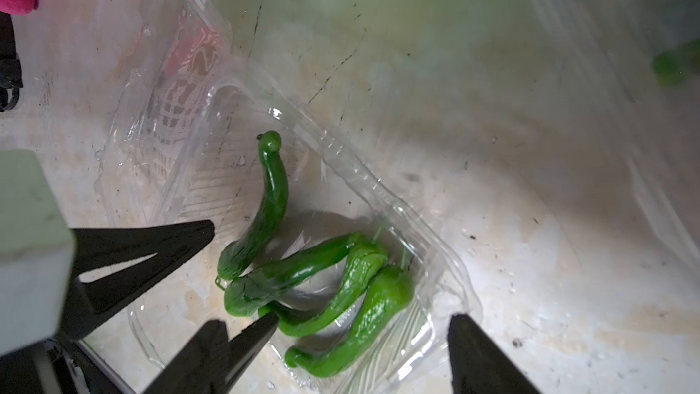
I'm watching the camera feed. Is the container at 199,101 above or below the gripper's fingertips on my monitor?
In the image, the container at 199,101 is above the gripper's fingertips.
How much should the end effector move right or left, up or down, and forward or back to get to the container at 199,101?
I'd say 9.6 cm to the left, 1.6 cm up and 16.5 cm forward.
